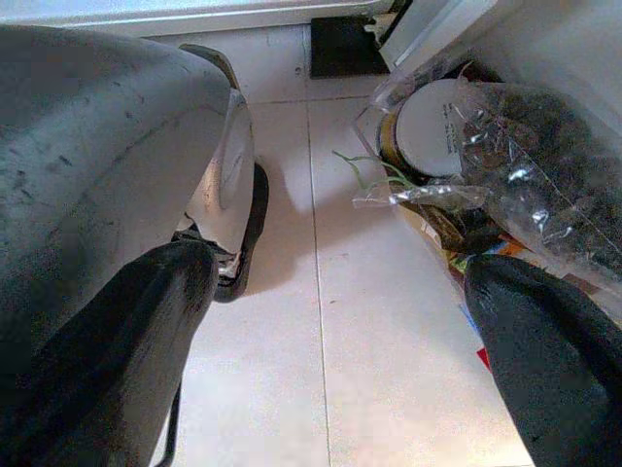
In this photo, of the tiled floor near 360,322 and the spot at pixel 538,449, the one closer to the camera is the spot at pixel 538,449.
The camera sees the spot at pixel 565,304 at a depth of 7.1 centimeters.
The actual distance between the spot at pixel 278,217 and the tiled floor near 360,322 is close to 19.1 centimeters.
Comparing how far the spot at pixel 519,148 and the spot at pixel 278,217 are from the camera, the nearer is the spot at pixel 519,148.
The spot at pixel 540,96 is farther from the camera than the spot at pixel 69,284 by 18.0 centimeters.
